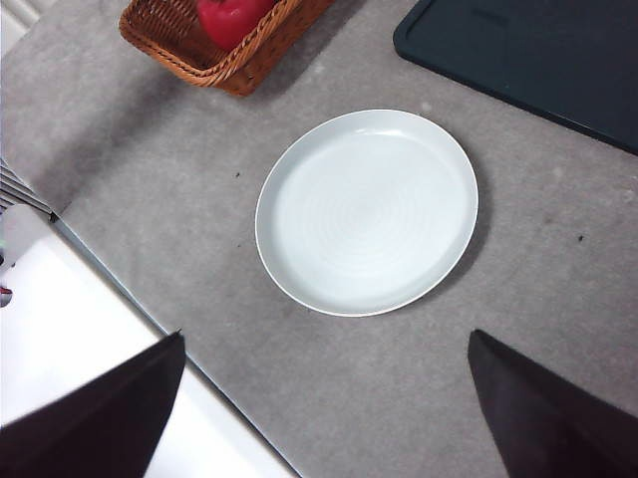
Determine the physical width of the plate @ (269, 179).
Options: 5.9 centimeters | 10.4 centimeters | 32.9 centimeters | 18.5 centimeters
18.5 centimeters

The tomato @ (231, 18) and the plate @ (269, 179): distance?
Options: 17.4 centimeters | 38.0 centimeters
17.4 centimeters

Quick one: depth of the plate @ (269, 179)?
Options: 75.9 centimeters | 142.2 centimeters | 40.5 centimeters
40.5 centimeters

